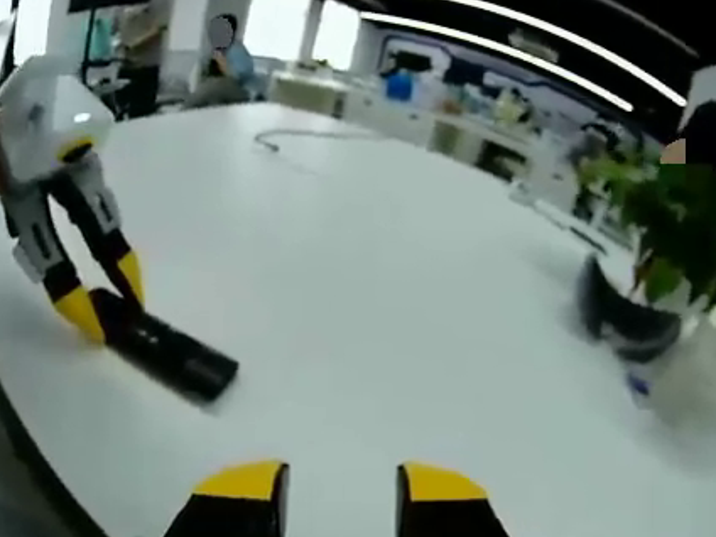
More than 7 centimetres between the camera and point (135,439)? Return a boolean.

True

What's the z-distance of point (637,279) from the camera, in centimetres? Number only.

40.9

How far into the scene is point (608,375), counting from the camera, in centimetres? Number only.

33.7

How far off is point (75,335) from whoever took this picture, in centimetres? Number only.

21.2

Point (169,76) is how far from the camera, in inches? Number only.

109.4

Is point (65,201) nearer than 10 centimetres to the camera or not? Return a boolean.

False

